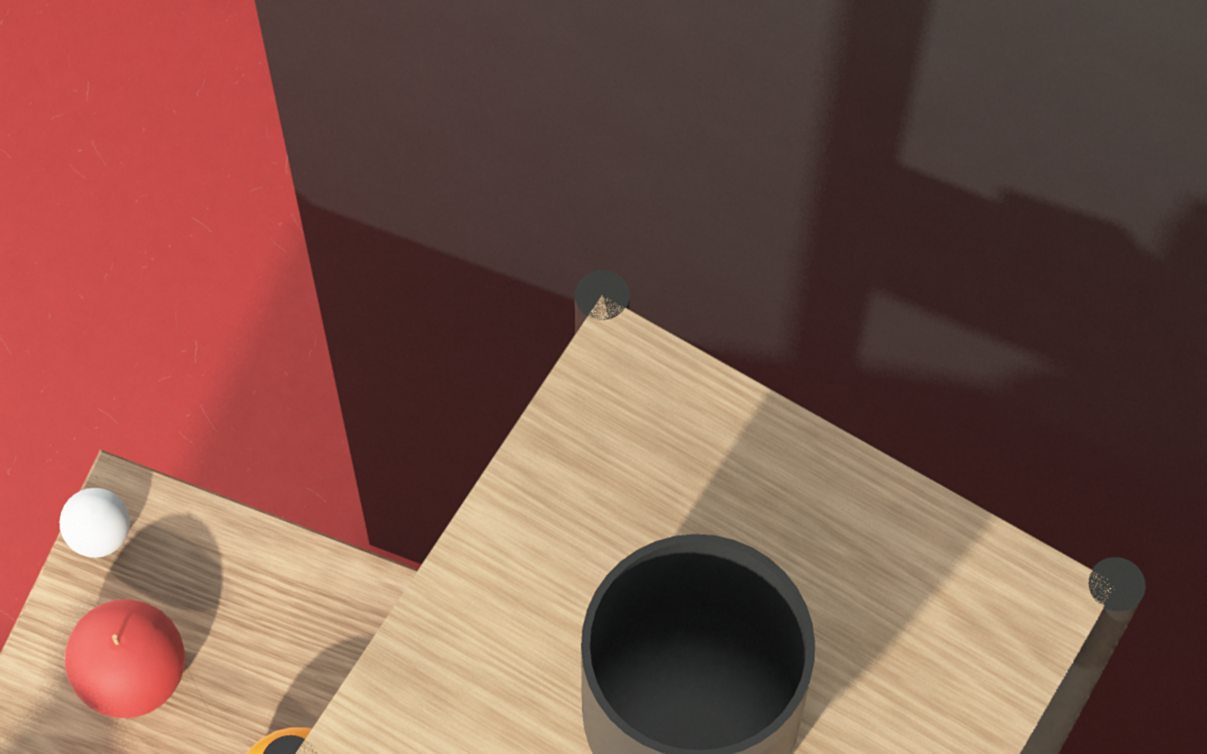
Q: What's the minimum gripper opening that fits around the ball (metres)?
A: About 0.04 m
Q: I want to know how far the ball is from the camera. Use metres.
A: About 1.75 m
